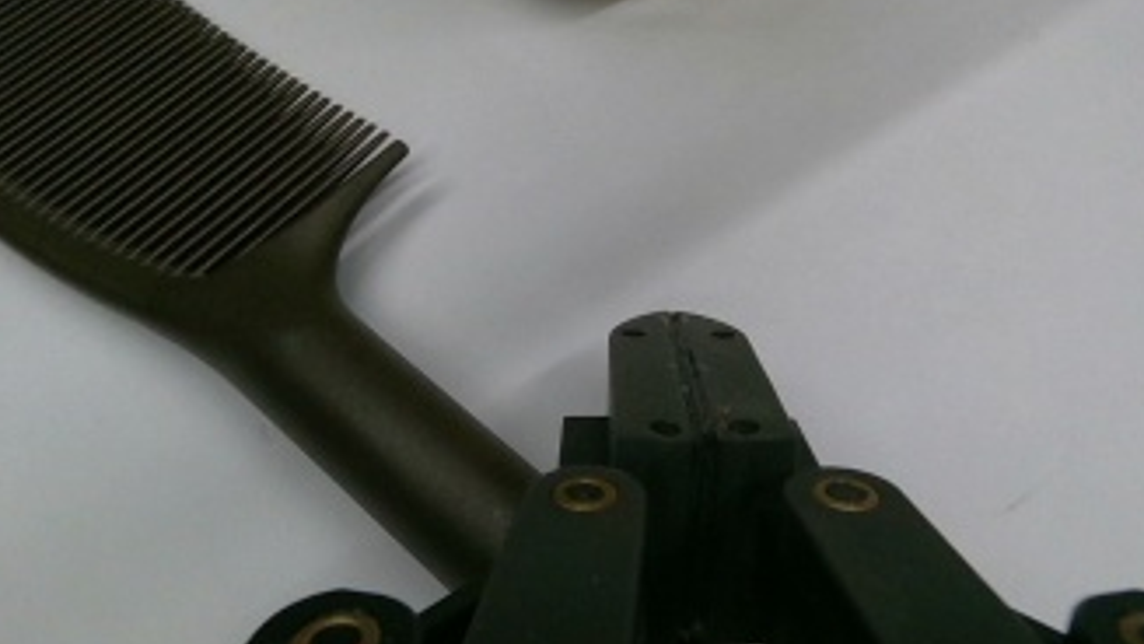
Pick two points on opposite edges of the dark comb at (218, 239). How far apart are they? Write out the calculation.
Actual size ≈ 4.9 cm
Endpoints: (154, 324), (327, 99)
Size in the image = √((327 - 154)² + (324 - 99)²) = 284 px
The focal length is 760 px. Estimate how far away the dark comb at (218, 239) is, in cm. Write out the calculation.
Depth = focal length × actual size / size in the image = 760 × 4.9 / 284 = 13.1 cm
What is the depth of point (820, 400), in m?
0.115
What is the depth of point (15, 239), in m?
0.123
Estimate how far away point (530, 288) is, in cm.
12.1
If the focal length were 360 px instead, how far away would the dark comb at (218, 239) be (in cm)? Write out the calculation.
Depth = focal length × actual size / size in the image = 360 × 4.9 / 284 = 6.2 cm
